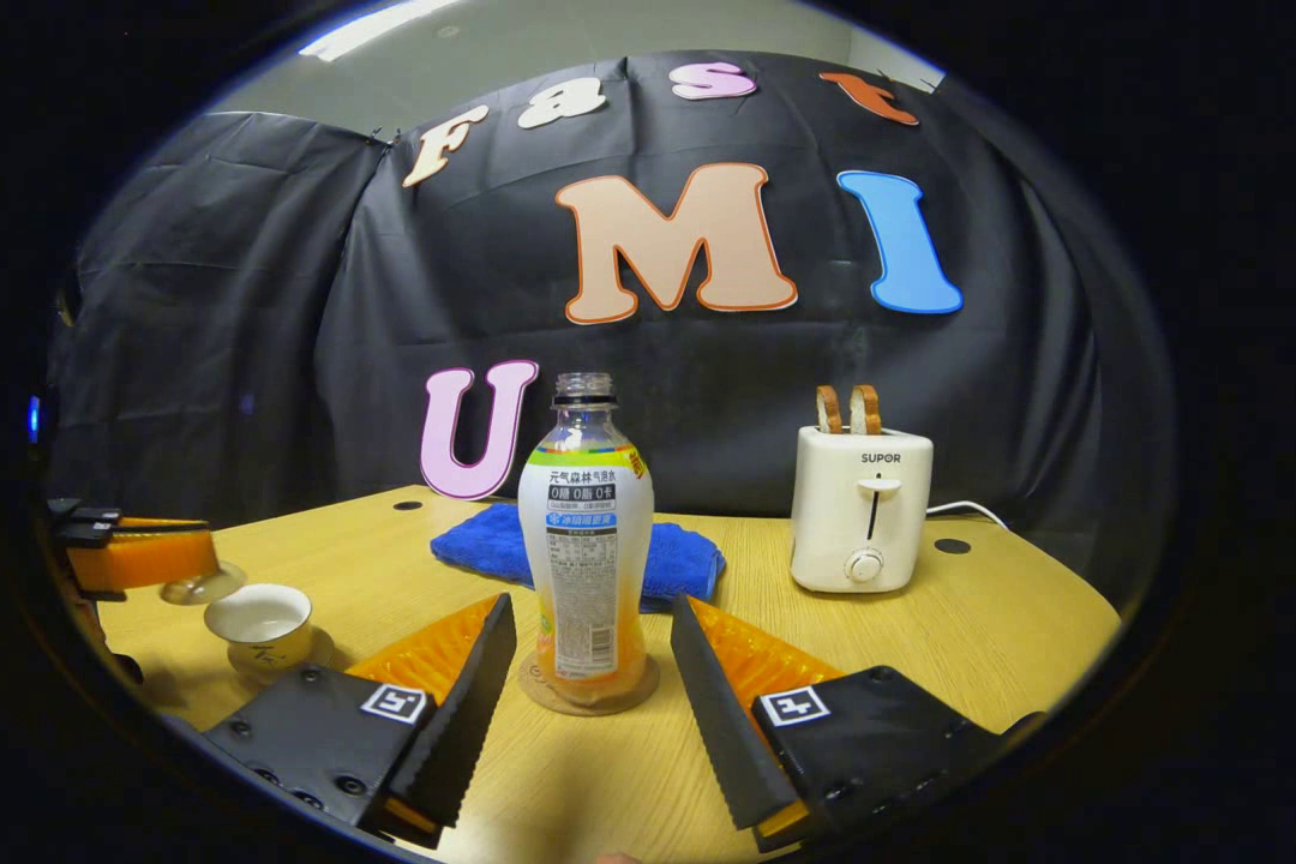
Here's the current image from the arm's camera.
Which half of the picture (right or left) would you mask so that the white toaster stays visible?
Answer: left
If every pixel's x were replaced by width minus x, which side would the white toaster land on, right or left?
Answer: left
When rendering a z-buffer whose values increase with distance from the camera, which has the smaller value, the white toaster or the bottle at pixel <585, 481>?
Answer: the bottle
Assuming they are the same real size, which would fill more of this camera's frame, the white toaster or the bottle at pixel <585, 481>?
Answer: the bottle
